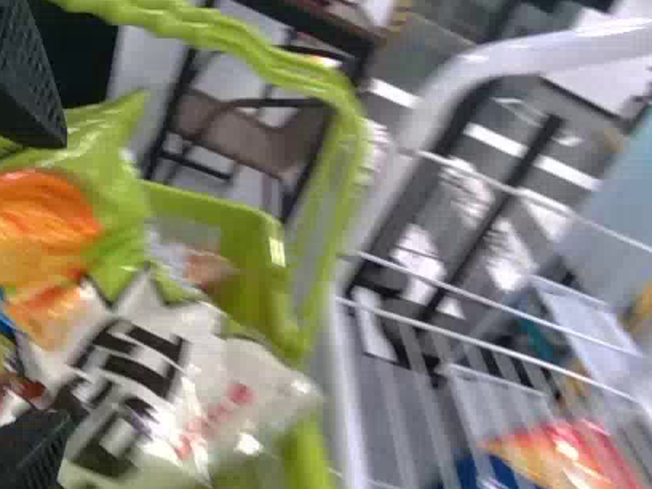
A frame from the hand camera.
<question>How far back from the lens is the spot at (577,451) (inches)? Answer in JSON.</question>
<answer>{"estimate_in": 15.6}</answer>
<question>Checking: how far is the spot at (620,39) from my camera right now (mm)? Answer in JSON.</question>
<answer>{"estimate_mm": 328}</answer>
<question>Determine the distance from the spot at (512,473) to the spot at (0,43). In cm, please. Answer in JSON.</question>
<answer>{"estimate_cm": 35.5}</answer>
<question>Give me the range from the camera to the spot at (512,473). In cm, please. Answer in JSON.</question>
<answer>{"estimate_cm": 37.7}</answer>
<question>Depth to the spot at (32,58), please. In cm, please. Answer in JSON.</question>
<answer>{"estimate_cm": 14.7}</answer>
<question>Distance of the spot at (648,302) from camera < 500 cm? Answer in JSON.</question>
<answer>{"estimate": true}</answer>
